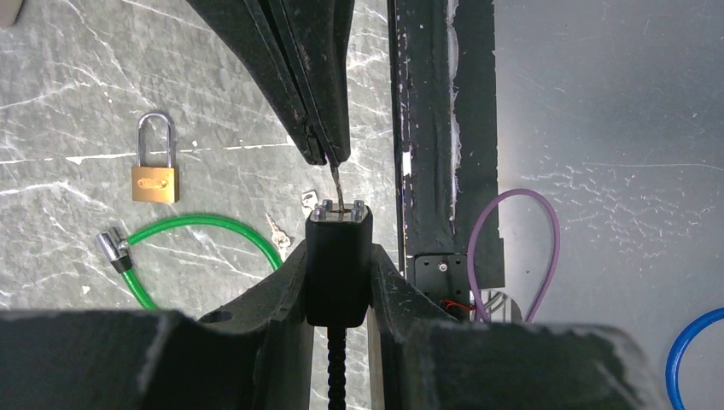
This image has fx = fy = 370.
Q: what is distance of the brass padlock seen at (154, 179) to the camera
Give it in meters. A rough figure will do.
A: ~0.47 m
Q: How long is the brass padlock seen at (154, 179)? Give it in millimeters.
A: ~116 mm
